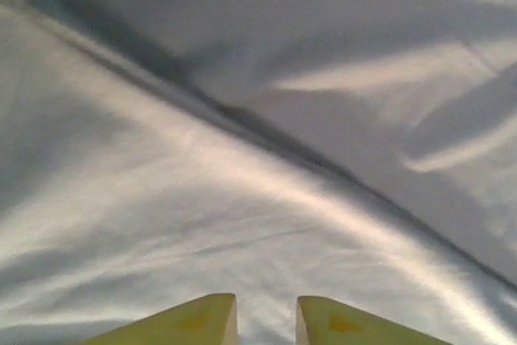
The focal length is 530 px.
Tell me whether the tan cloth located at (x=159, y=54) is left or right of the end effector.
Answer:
left
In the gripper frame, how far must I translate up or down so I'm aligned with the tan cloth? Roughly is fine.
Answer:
1in up
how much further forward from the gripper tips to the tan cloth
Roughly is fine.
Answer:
3in
